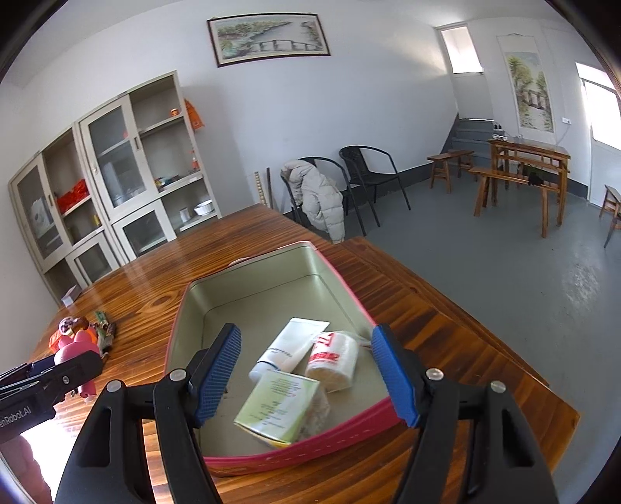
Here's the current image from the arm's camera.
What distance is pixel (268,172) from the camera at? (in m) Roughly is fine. Approximately 1.8 m.
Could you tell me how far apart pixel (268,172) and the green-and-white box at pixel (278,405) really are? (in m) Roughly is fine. Approximately 1.9 m.
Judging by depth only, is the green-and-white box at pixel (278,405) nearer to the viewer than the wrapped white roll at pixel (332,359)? Yes.
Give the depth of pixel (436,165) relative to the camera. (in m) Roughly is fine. Approximately 2.8 m.
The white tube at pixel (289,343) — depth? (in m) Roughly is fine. Approximately 0.2 m.
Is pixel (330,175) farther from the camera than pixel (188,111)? Yes.
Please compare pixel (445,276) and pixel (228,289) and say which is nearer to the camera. Pixel (228,289).
